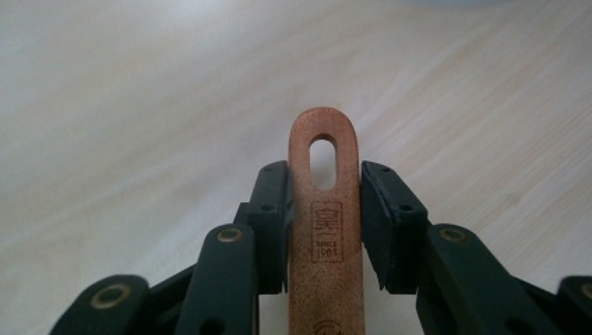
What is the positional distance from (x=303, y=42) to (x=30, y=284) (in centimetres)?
17.6

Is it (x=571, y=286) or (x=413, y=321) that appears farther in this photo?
(x=413, y=321)

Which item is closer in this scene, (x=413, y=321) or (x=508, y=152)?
(x=413, y=321)

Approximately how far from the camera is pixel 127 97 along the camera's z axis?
0.525 feet

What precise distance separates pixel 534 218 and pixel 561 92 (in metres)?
0.077

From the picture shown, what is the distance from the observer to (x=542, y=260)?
5.34 inches

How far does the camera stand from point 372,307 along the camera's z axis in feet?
0.420

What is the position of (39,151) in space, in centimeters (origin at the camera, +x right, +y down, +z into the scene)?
(-12.7, -0.8, 14.9)

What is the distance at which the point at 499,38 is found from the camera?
0.581ft

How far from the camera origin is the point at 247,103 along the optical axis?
16.0cm

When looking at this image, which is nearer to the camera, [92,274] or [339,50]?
[92,274]

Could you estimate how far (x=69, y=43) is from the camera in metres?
0.170

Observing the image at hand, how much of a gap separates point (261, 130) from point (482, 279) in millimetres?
122

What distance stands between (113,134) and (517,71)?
22.1cm

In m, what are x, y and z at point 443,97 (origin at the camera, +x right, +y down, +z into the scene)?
(0.080, -0.039, 0.164)

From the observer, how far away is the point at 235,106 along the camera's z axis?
0.160 m

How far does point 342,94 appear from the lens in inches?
6.43

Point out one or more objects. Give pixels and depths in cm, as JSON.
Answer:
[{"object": "reddish wooden handle", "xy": [326, 236], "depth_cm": 8.9}]
